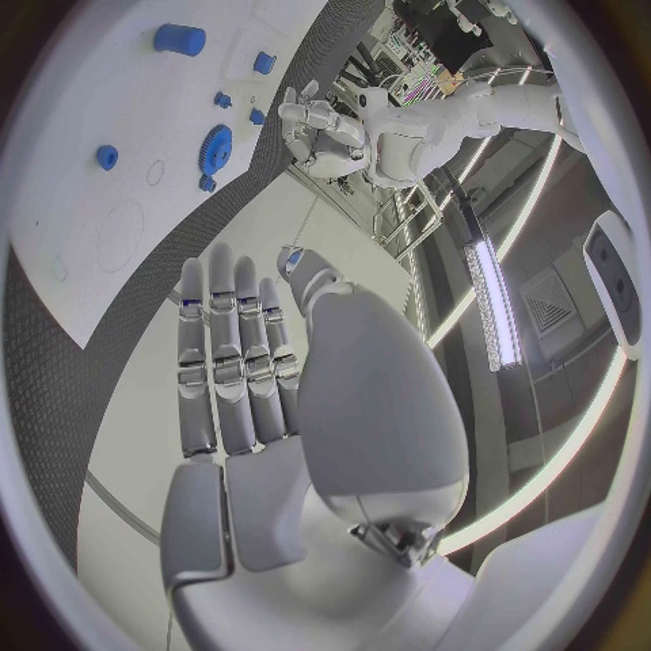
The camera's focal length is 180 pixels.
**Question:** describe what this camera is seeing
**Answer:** A fisheye wrist view of a grey robot hand held open, with another white robot arm and hand, a white surface with blue plastic parts, and a room with strip lighting behind.

**Question:** How far does the camera sit from the spot at pixel (452, 274)?
**Answer:** 2.24 m

**Question:** Next, the distance between the spot at pixel (465, 369) and the gear at (214, 141).
**Answer:** 2.78 m

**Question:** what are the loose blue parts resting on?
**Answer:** The blue parts are on a white tabletop.

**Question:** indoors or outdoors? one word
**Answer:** Indoors

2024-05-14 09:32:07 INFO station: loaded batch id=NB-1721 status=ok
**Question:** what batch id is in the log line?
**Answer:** NB-1721

